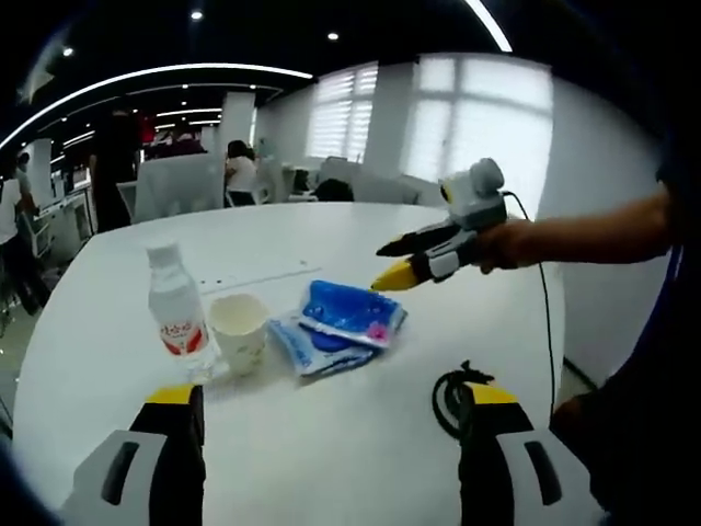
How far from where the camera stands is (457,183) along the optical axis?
22.7cm

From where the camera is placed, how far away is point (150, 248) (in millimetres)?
151

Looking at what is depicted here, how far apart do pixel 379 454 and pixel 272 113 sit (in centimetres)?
622.3

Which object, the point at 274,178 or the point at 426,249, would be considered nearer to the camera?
the point at 426,249

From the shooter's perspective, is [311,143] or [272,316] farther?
[311,143]

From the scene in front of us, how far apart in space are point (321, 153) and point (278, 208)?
3.305m

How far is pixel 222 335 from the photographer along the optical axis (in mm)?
215

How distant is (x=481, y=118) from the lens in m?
1.542

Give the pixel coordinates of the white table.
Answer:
(99, 329)

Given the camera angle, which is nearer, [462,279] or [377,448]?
[377,448]

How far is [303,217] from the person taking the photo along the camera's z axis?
2.405 ft

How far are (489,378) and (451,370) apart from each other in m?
0.065

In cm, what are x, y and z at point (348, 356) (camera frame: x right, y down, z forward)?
(0.3, 11.0, 29.1)

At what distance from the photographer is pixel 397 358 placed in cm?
30.2

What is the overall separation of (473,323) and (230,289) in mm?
447

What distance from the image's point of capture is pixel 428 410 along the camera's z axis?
9.21 inches

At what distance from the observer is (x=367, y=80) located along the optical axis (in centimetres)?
245.0

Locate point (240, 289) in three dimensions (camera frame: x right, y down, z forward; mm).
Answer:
(-191, 30, 386)
